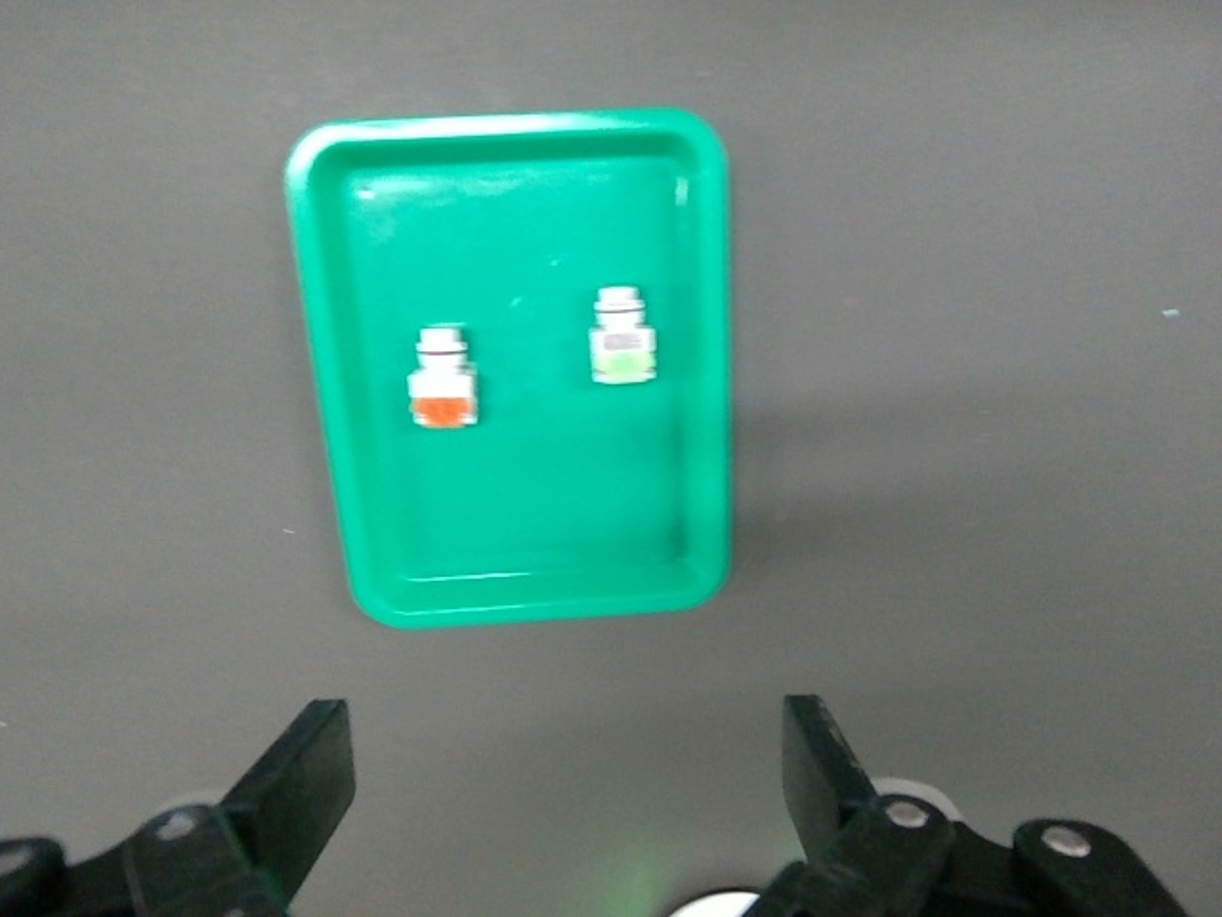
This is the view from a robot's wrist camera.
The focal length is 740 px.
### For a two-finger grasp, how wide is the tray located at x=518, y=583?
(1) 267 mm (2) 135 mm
1

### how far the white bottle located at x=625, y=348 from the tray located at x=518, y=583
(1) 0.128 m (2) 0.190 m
2

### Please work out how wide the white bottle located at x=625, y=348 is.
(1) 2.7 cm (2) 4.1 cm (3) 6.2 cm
2

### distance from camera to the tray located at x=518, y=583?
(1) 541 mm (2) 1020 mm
1

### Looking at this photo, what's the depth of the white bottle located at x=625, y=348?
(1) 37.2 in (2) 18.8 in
2

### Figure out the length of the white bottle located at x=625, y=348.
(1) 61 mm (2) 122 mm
1

